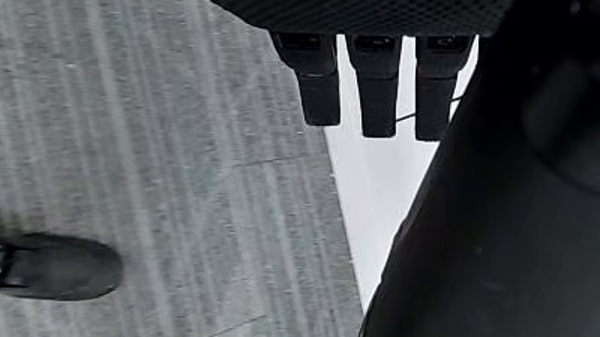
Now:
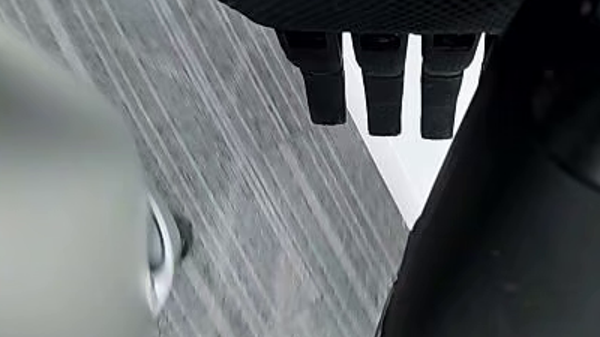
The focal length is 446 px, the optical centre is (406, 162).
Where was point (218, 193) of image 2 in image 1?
[197, 195]
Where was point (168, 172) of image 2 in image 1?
[157, 163]
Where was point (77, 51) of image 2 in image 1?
[104, 28]
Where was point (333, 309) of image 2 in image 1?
[273, 328]
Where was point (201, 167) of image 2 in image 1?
[189, 166]
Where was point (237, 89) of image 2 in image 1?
[240, 105]
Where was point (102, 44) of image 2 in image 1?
[130, 29]
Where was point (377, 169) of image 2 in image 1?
[340, 209]
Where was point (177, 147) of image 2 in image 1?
[172, 142]
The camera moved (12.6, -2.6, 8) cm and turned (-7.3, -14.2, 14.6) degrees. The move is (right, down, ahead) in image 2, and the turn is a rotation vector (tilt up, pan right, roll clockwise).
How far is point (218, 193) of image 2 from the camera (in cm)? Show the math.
In image 1: (197, 195)
Lens distortion: small
With the camera's turn undone = (197, 195) rotated by (7.3, 14.2, -14.6) degrees = (327, 172)
Parallax in x = 327 − 218 = 109 px
Pixels from centre = 327 − 406 = -79 px
Depth = (focal length × move right − pixels from centre × move ahead) ÷ parallax = (446 × 12.6 − (-79) × 8) ÷ 109 = (5619.6 − (-632)) ÷ 109 = 6251.6 ÷ 109 = 57.4 cm
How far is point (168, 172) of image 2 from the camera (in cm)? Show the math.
In image 1: (157, 163)
Lens distortion: small
With the camera's turn undone = (157, 163) rotated by (7.3, 14.2, -14.6) degrees = (286, 153)
Parallax in x = 286 − 168 = 118 px
Pixels from centre = 286 − 406 = -120 px
Depth = (focal length × move right − pixels from centre × move ahead) ÷ parallax = (446 × 12.6 − (-120) × 8) ÷ 118 = (5619.6 − (-960)) ÷ 118 = 6579.6 ÷ 118 = 55.8 cm
